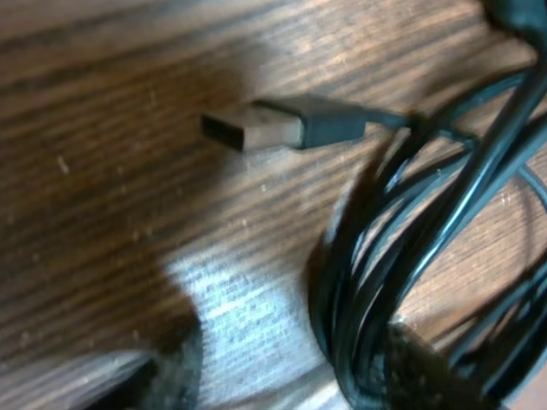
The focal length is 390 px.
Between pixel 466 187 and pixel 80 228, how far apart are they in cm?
7.9

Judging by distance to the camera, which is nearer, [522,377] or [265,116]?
[265,116]

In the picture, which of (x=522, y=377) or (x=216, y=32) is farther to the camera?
(x=522, y=377)

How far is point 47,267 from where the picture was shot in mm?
80

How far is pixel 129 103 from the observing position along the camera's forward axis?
0.073 m

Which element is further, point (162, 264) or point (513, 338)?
point (513, 338)

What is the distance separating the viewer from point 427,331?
0.430ft

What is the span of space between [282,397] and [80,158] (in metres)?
0.091

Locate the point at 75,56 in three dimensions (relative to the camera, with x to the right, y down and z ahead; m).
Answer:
(-0.034, -0.026, 0.067)

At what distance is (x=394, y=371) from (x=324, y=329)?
0.113ft

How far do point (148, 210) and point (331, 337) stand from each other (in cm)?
6.1

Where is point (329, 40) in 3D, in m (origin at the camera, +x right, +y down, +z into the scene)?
(0.012, -0.035, 0.080)

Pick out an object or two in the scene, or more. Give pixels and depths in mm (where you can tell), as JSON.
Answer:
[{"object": "USB plug", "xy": [273, 123], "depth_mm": 59}, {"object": "coil", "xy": [475, 226]}]

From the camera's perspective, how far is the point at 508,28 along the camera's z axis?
9.1 cm

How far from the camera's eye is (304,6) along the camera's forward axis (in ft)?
0.249

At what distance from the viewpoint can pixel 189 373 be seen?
7.6cm

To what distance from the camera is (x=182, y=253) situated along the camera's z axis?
0.291 feet

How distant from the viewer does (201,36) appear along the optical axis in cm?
7.2
